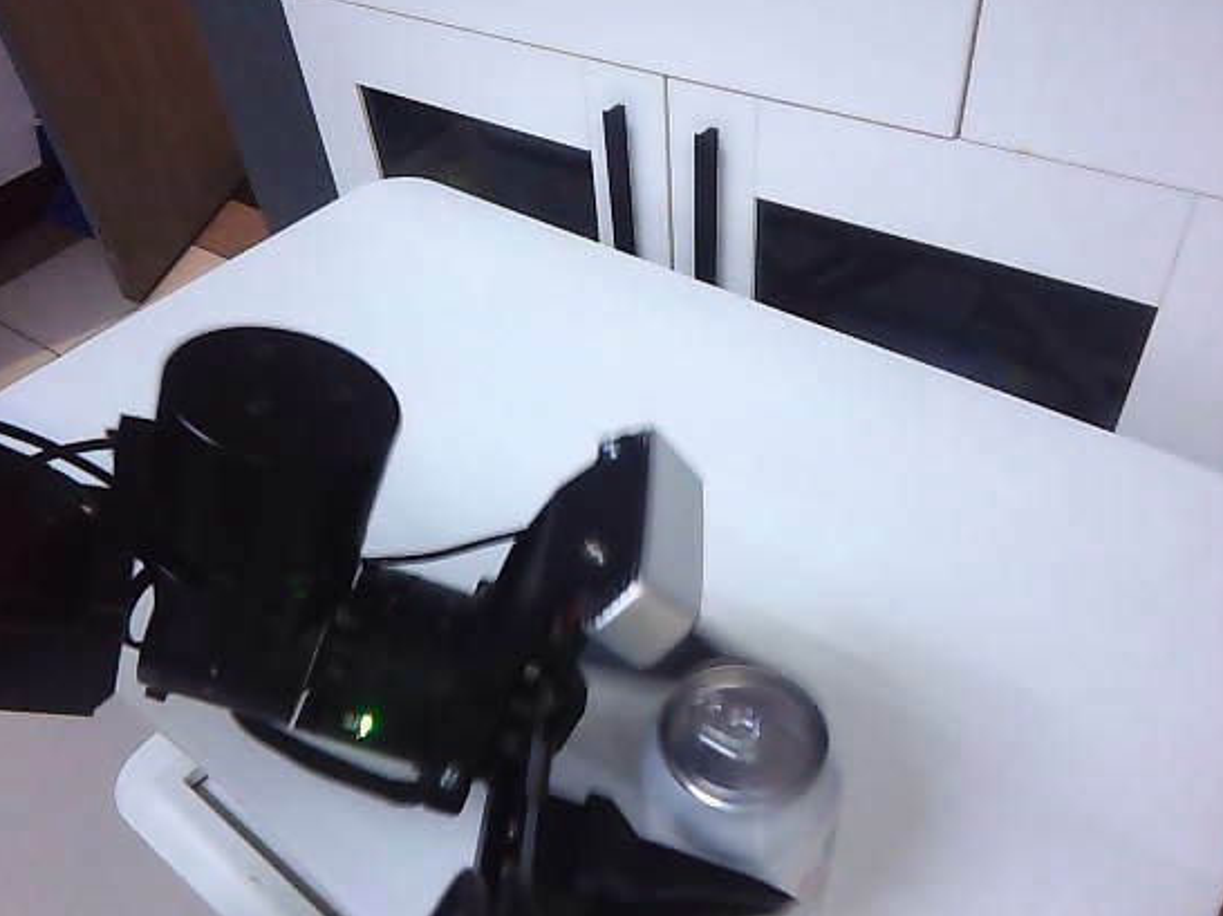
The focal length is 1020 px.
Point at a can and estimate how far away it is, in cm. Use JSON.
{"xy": [738, 771], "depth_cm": 31.2}
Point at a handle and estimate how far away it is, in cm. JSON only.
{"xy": [614, 119], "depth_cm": 71.5}
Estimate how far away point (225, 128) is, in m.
2.394
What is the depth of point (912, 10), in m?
0.548
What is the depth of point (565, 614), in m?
0.278
